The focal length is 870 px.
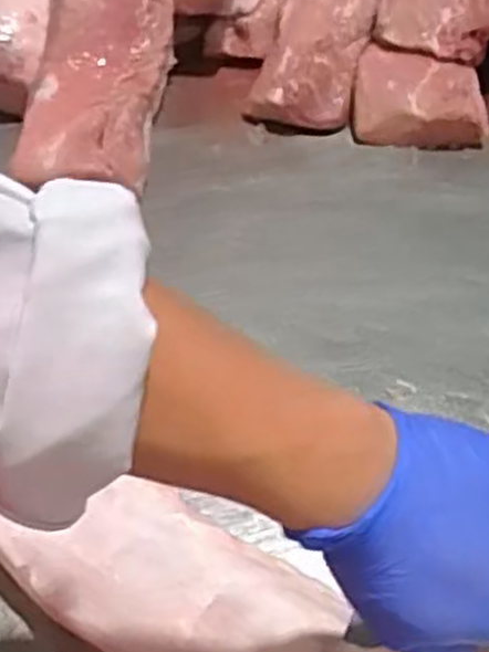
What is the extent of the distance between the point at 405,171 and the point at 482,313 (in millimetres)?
223

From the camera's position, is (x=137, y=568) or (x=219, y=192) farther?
(x=219, y=192)

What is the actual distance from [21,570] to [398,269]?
16.78 inches

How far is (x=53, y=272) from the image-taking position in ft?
0.894

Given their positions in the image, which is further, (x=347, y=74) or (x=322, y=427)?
(x=347, y=74)

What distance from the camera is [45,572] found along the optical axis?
0.540 metres

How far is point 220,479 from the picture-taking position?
1.037 ft

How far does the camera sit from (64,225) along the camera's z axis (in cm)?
27.5

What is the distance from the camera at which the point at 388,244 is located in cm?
82.2

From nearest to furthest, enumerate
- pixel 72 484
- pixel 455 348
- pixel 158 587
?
pixel 72 484
pixel 158 587
pixel 455 348

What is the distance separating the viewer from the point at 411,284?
77.8cm

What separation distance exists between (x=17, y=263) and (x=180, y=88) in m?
0.792

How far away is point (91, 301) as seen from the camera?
276mm

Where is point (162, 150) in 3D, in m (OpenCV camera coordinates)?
(-0.087, -0.186, 0.930)

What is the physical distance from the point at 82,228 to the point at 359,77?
758 mm

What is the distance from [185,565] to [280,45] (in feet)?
2.157

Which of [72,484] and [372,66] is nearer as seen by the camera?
[72,484]

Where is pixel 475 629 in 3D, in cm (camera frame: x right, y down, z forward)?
(9.1, 12.0, 34.3)

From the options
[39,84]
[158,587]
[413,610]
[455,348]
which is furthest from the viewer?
[39,84]

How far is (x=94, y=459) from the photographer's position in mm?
290

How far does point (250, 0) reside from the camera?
101.3 cm

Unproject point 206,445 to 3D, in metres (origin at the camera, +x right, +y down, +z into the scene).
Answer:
(-0.013, 0.042, 0.303)

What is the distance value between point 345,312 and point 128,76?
345 millimetres
